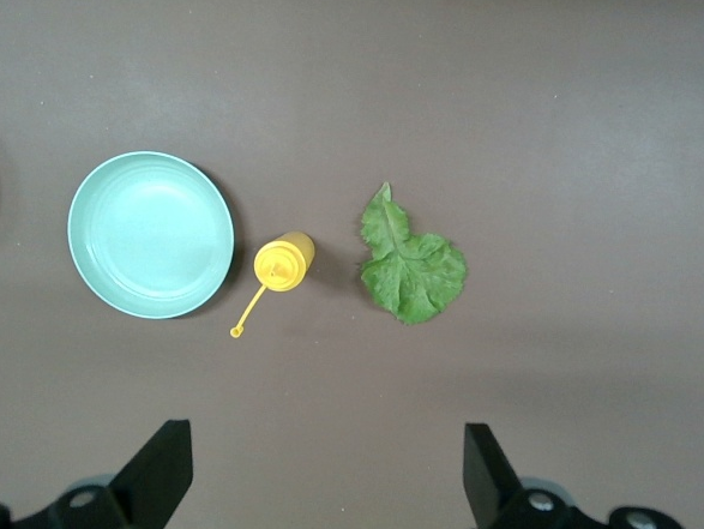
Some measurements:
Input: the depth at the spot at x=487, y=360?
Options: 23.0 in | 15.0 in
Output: 23.0 in
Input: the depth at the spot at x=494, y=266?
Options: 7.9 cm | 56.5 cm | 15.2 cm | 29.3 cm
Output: 56.5 cm
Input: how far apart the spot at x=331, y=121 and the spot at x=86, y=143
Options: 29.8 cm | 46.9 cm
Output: 29.8 cm
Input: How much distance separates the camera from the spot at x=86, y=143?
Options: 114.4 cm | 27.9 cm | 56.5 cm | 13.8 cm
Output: 56.5 cm
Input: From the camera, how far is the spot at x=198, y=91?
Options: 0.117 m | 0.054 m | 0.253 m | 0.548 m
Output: 0.548 m
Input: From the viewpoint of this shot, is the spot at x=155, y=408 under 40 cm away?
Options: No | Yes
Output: No
